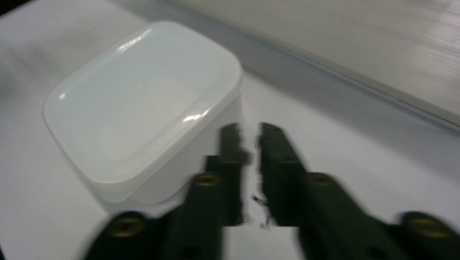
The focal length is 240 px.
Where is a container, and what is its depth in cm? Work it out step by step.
Position in the image: (129, 111)
Edges: (77, 166), (234, 55)
Size in pixels = sqrt((234 - 77)**2 + (166 - 55)**2) = 192 px
Actual size ~ 12.1 cm
Depth = focal length * actual size / size in pixels = 240 * 12.1 / 192 = 15.1 cm
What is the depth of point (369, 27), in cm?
23.1
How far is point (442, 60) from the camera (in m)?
0.20
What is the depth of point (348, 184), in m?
0.17
